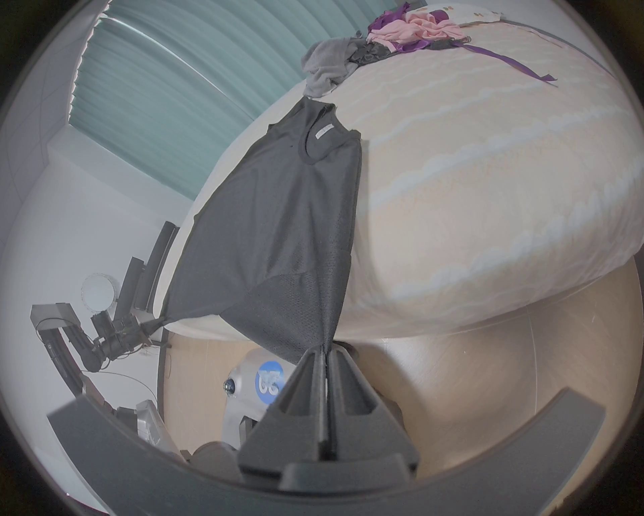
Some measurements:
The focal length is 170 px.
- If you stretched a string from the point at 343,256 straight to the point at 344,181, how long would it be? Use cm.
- Around 6.9 cm.
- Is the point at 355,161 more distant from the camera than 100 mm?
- yes
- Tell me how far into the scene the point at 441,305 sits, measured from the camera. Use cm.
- Close to 11.9 cm.
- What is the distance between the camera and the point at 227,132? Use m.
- 1.422 m, roughly.
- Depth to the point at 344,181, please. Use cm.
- Its depth is about 14.1 cm.
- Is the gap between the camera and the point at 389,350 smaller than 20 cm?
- no
